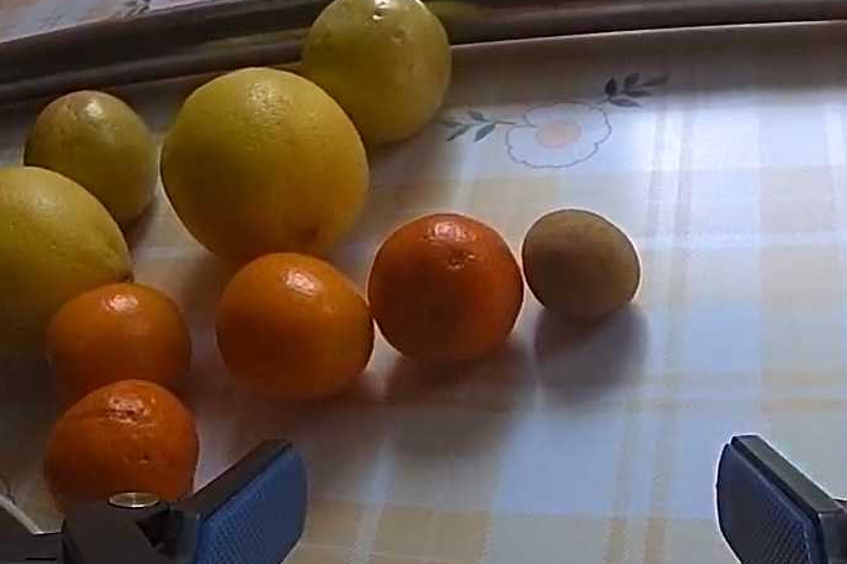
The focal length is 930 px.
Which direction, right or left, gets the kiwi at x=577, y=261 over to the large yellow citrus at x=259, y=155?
left
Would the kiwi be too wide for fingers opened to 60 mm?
No.
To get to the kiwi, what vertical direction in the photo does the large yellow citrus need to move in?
down
